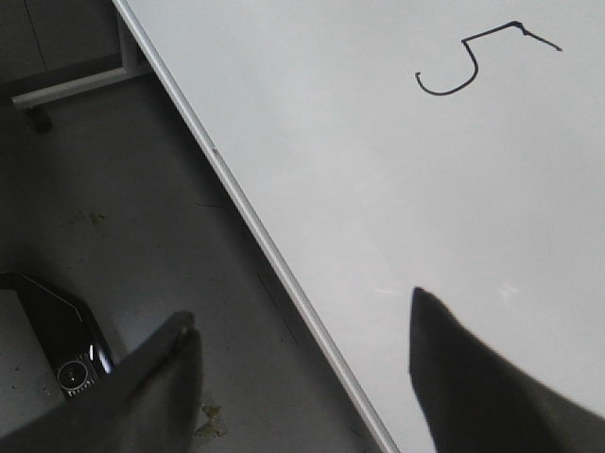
How much more forward travel do the fingers need to be level with the whiteboard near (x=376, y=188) in cm?
29.7
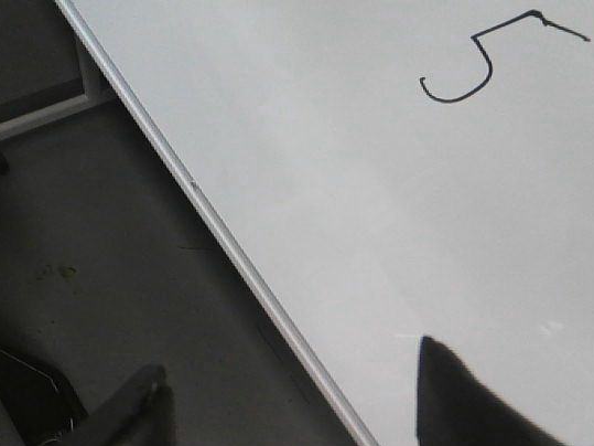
How much more forward travel do the fingers need to be level with the whiteboard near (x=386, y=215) in cm?
29.6
